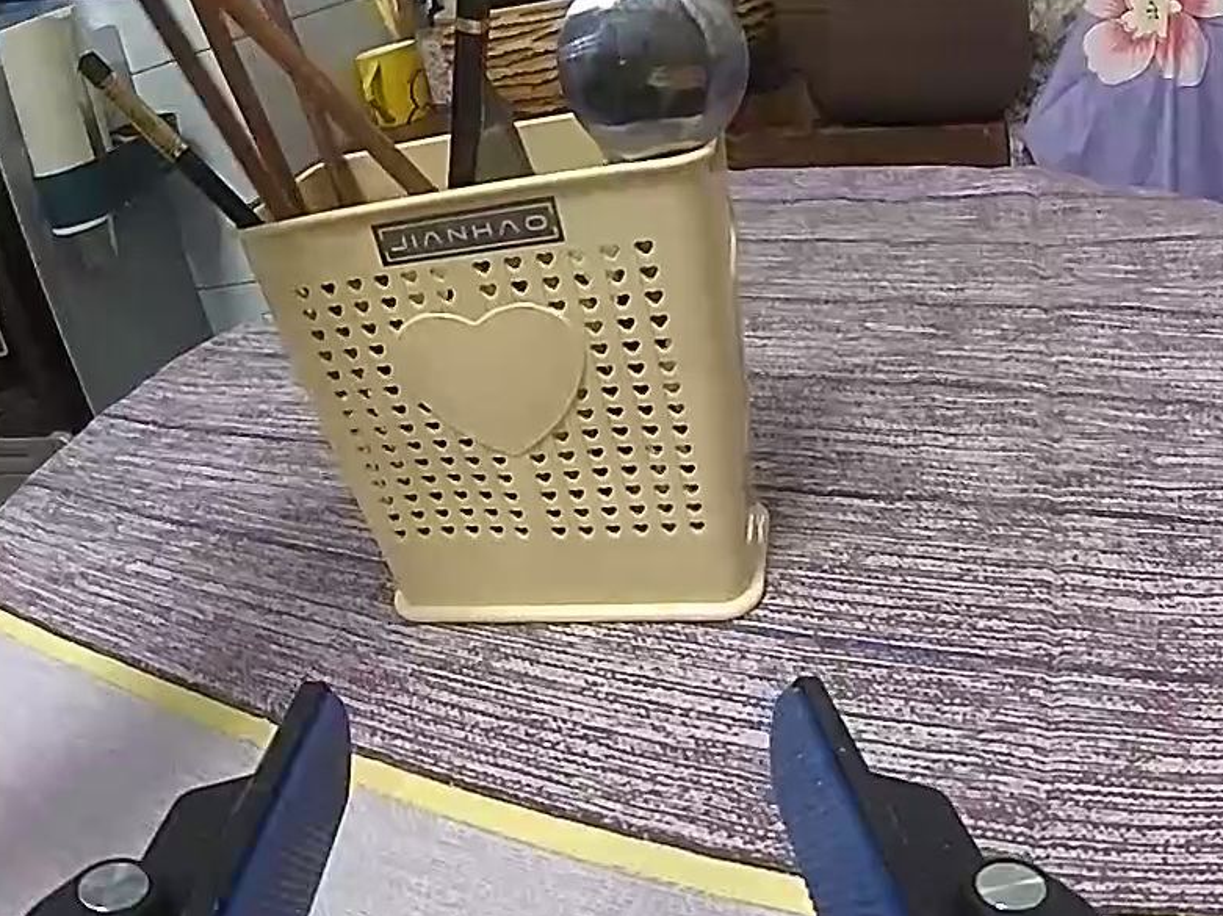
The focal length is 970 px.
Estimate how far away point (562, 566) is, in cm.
31.9
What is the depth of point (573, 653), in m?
0.314
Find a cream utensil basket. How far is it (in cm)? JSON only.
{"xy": [519, 359], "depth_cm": 27.2}
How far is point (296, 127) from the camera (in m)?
1.109
